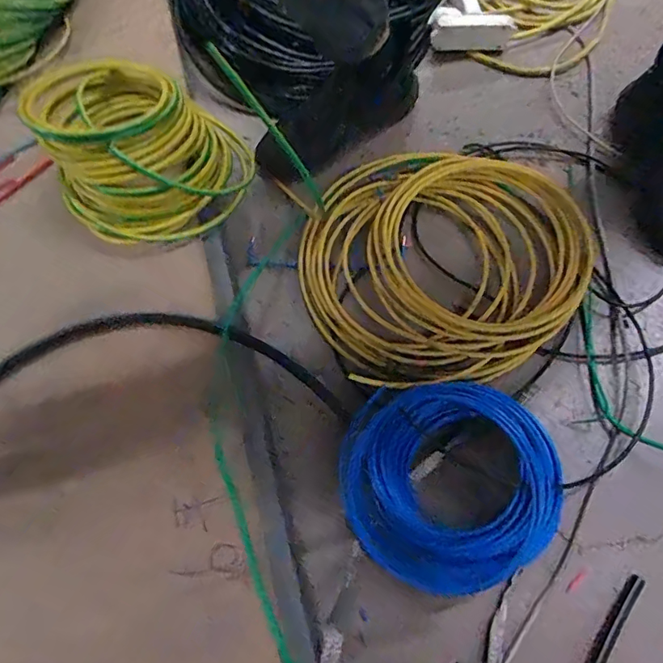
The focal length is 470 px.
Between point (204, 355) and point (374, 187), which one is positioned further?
point (374, 187)

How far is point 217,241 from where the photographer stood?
58.0 centimetres

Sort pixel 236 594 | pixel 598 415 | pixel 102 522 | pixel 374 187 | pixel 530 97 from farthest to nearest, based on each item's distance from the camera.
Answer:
1. pixel 530 97
2. pixel 374 187
3. pixel 598 415
4. pixel 102 522
5. pixel 236 594

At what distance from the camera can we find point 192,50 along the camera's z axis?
0.81 meters

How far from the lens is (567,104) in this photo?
28.24 inches

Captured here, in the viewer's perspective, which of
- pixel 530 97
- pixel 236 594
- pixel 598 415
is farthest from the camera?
pixel 530 97

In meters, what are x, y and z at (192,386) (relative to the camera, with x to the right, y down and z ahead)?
(-0.151, 0.059, 0.513)

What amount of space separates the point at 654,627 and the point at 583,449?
0.18 meters

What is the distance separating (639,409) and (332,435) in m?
0.34

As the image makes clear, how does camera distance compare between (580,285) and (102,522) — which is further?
(580,285)

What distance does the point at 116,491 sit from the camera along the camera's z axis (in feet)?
1.56

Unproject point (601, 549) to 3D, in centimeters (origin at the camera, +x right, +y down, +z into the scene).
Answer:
(28.1, 22.7, 49.3)

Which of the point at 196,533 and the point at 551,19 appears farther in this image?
the point at 551,19

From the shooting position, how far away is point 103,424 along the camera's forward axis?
19.77 inches

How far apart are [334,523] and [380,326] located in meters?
0.23

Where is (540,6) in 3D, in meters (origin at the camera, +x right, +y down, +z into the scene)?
(0.354, -0.552, 0.803)

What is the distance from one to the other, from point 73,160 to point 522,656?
0.69m

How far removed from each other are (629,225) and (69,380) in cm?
71.0

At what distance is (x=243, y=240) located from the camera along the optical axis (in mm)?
679

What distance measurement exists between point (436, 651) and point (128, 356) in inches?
16.99

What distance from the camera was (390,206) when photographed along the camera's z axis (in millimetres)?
633

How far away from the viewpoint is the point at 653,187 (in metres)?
0.61

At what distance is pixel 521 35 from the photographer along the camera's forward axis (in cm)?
75.8
